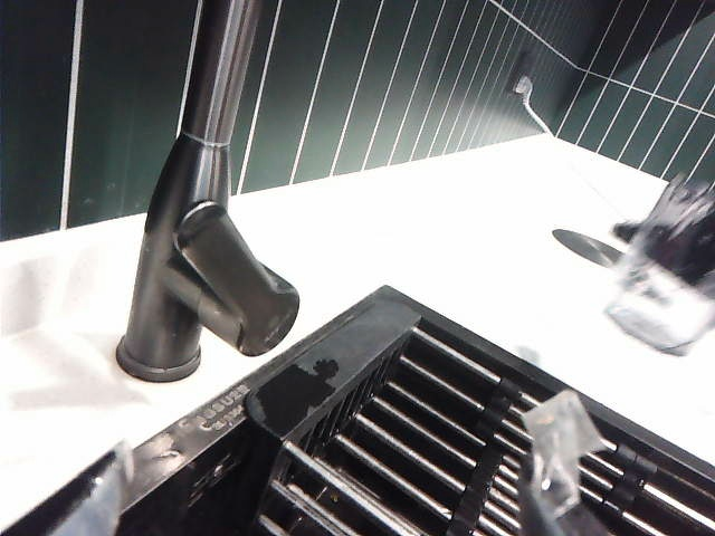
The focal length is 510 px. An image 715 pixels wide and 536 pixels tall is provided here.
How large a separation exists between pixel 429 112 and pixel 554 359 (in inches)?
15.96

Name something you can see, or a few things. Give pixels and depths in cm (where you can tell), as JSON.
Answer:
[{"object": "ribbed black rack", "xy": [448, 448], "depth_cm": 42.1}, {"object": "clear mug", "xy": [664, 293]}]

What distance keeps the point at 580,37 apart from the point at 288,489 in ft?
5.23

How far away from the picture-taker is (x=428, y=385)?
456 millimetres

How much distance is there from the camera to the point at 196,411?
0.28 m

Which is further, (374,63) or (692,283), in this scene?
(374,63)

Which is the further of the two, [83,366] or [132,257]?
[132,257]

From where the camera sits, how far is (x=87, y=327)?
311mm

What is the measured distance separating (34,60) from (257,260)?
0.15 metres

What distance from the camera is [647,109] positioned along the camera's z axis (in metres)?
1.70

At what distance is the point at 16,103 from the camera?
0.802ft

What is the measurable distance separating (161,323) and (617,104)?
6.068 feet

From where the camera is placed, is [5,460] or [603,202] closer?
[5,460]

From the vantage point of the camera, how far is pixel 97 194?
30.7 centimetres

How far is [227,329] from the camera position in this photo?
0.804 ft

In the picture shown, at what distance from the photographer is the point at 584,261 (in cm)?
79.7

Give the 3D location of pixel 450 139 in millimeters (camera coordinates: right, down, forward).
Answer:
(145, -226, 881)

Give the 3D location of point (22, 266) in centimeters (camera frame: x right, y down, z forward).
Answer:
(-18.5, -0.2, 27.3)
